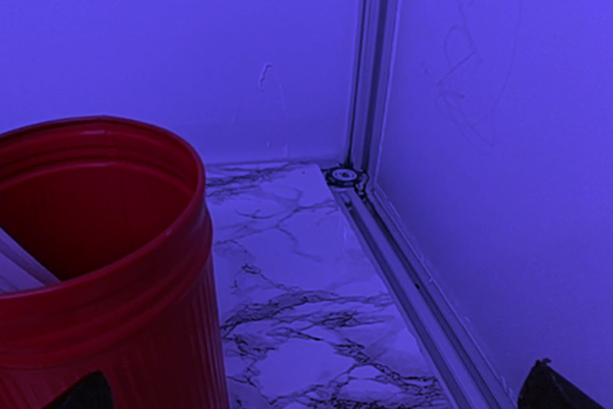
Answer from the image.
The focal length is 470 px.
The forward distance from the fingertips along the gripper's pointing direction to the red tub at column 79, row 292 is 1.0 cm.
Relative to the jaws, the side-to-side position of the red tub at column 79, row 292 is 5.3 cm to the left.
